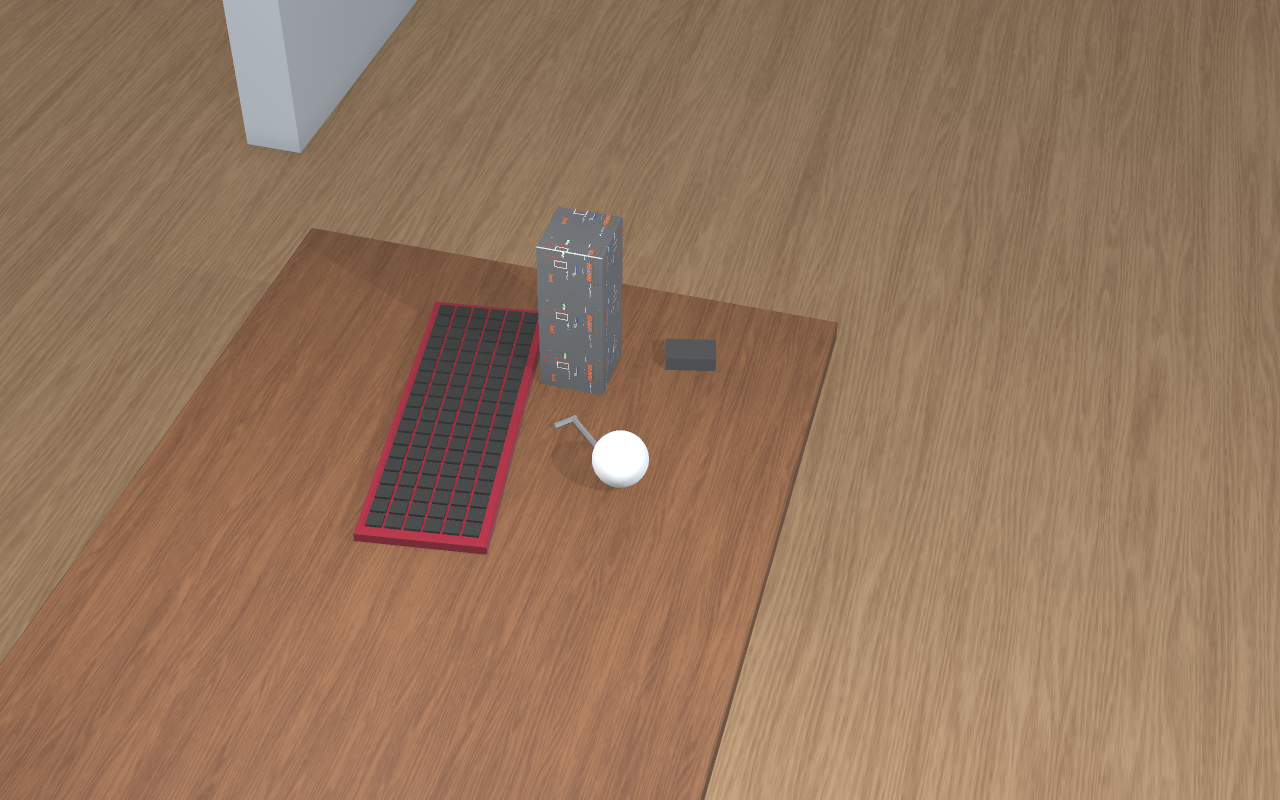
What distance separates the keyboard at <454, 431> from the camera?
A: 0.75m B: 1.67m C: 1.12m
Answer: B
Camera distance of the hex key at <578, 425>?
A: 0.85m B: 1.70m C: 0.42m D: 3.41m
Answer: B
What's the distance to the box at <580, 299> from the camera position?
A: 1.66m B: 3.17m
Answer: A
